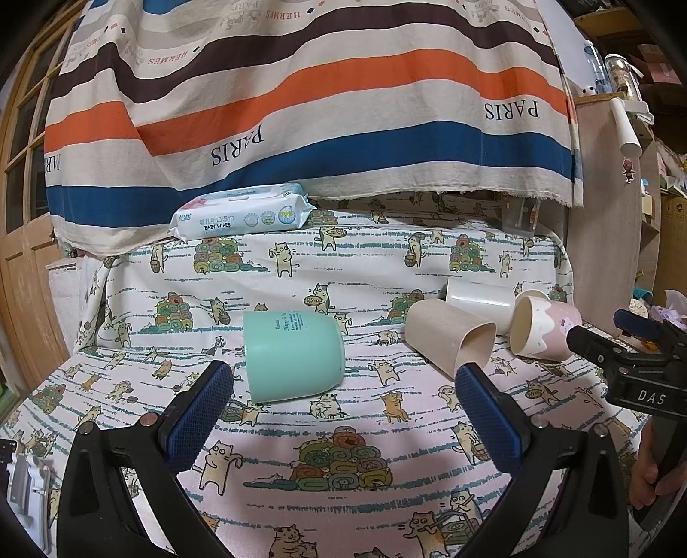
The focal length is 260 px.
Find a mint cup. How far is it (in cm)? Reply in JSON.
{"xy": [294, 351], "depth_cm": 21.8}
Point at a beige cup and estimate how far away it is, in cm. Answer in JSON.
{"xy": [449, 336], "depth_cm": 26.5}
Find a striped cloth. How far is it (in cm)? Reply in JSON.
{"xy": [177, 101], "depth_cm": 28.3}
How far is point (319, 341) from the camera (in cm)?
22.8
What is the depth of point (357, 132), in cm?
36.9
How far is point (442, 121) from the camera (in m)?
0.317
